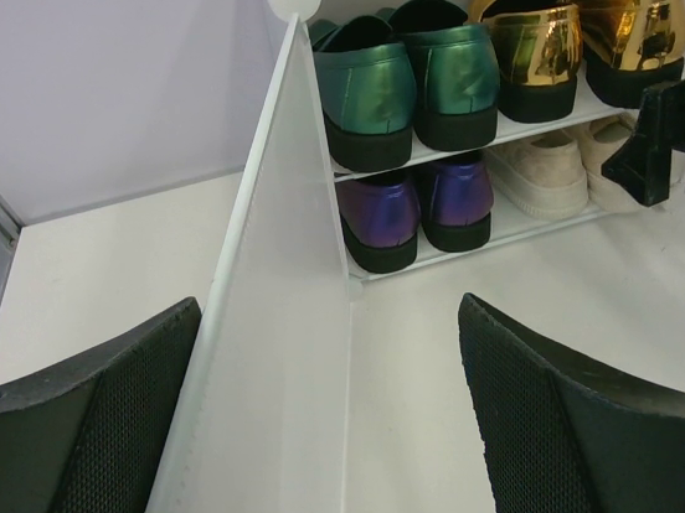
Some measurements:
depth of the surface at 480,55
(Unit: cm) Depth: 40.4 centimetres.
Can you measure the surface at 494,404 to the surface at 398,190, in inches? It comes to 15.0 inches.
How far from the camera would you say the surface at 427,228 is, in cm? Its depth is about 54.8 centimetres.
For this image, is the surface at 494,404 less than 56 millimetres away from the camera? no
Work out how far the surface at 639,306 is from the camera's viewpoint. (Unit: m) 0.498 metres.
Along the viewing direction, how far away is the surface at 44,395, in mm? The camera is 76 millimetres from the surface at 44,395.
